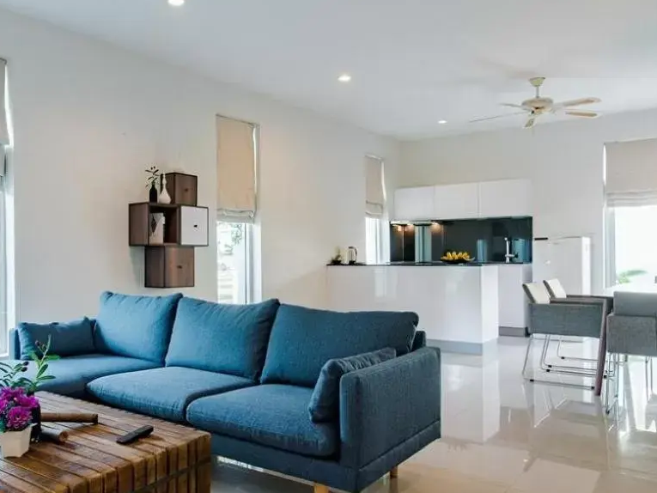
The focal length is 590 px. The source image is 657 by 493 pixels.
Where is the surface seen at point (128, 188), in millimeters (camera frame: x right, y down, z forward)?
(-1797, -521, 5041)

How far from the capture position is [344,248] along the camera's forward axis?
834cm

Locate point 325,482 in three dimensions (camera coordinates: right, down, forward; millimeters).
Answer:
(-30, 990, 2506)

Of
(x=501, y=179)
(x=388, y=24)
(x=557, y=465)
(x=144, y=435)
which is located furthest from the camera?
(x=501, y=179)

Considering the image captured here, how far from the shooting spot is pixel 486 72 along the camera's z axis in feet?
20.8

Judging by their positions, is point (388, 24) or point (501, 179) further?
point (501, 179)

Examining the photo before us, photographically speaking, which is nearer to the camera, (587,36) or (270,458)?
(270,458)

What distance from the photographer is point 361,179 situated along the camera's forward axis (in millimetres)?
8860

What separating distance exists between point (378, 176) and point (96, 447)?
7850mm

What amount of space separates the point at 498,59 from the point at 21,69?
429cm

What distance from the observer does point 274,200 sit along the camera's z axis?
22.8 feet

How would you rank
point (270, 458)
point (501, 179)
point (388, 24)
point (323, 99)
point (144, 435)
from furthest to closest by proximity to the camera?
point (501, 179) > point (323, 99) > point (388, 24) > point (270, 458) > point (144, 435)

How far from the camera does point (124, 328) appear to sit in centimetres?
390

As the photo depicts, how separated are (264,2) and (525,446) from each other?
135 inches

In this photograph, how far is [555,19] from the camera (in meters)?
4.96

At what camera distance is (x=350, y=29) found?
495cm

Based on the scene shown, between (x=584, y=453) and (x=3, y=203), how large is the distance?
4.18 m

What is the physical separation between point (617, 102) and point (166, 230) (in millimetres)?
5789

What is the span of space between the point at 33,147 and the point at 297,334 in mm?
2596

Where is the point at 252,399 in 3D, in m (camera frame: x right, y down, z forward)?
(-0.38, 0.74, 2.83)

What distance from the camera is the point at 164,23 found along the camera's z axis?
14.9 feet

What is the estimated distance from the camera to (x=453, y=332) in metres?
7.14

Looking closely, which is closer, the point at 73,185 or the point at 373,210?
the point at 73,185
